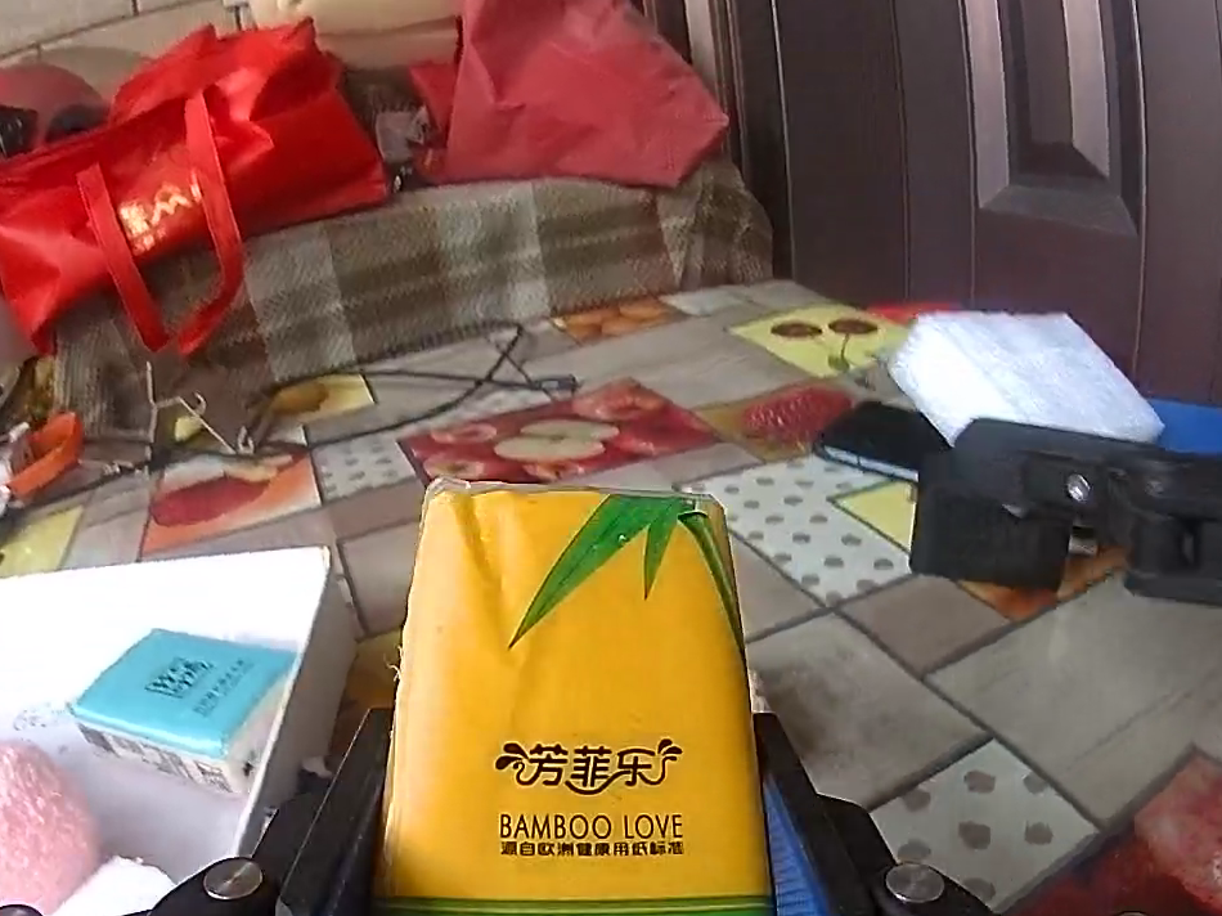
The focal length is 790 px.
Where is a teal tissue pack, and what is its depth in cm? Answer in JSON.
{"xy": [182, 703], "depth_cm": 21.5}
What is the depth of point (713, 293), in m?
0.663
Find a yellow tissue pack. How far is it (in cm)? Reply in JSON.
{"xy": [575, 818], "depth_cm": 9.1}
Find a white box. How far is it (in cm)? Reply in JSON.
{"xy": [3, 651], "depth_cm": 28.2}
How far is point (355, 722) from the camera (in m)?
0.251
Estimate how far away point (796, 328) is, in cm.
57.2
